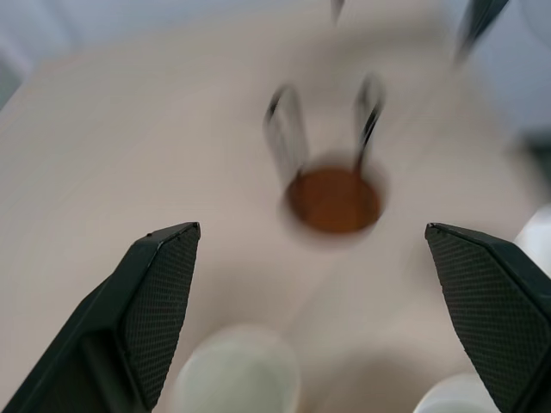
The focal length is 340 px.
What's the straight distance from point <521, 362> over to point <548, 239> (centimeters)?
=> Looks like 24.6 cm.
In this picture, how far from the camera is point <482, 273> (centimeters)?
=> That's 7.5 cm.
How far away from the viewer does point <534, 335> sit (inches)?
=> Looks like 2.4 in.
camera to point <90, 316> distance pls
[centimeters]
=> Its depth is about 5.9 cm.
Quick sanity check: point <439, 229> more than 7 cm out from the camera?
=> Yes.
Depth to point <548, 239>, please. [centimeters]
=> Maybe 25.2 cm.
